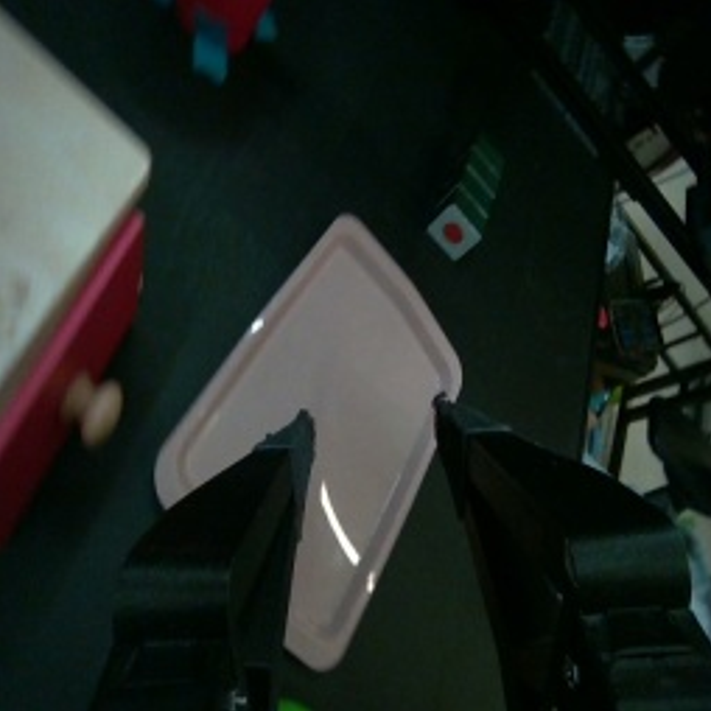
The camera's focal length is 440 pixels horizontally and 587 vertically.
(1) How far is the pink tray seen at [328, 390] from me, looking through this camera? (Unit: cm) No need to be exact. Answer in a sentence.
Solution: The pink tray seen at [328, 390] appears at a camera distance of 31 cm.
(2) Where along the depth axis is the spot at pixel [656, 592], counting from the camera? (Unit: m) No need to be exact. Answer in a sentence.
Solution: Relative to the camera, the spot at pixel [656, 592] sits at a depth of 0.07 m.
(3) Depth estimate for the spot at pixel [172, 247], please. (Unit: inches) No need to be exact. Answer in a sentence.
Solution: The spot at pixel [172, 247] is at a depth of 11 in.
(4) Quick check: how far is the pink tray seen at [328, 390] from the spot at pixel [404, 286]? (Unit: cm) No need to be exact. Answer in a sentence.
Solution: distance from the pink tray seen at [328, 390] to the spot at pixel [404, 286] is roughly 10 cm
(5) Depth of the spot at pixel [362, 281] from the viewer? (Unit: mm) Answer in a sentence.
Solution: The distance from the camera to the spot at pixel [362, 281] is 341 mm.
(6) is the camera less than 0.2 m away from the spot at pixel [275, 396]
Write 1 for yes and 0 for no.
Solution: 0
